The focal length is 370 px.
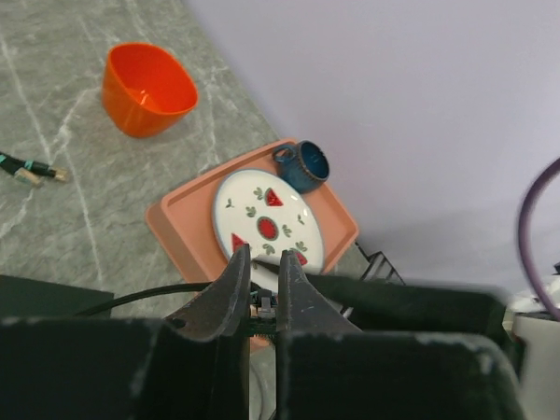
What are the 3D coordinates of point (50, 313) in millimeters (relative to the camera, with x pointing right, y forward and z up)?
(-209, 332, -94)

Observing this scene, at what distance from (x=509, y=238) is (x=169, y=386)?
2.370 ft

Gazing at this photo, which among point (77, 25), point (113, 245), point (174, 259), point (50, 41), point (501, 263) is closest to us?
point (113, 245)

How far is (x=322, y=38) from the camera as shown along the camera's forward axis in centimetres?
65.0

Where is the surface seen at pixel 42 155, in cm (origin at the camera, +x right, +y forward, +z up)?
(-27.0, 41.6, 6.2)

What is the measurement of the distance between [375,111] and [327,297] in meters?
0.54

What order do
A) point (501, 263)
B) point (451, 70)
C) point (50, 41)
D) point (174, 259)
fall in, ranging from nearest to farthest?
point (174, 259) < point (50, 41) < point (451, 70) < point (501, 263)

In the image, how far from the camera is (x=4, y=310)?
311 mm

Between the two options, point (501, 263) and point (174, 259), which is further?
point (501, 263)

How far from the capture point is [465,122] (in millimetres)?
587

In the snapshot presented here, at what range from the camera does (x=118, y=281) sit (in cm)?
40.6

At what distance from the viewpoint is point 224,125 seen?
0.64 metres

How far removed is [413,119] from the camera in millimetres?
626

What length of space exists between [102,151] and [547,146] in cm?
63.7

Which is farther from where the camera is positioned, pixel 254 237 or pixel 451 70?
pixel 451 70

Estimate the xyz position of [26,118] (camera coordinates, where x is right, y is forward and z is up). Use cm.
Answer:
(-29.2, 42.3, 10.6)

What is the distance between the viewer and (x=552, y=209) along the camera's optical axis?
1.891 ft

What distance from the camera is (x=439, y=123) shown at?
0.61 m

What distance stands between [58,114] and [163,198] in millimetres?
167

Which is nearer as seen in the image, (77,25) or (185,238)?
(185,238)

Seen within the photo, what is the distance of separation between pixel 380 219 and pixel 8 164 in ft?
2.00

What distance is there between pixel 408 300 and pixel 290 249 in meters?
0.40

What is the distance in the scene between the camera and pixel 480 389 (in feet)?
0.10
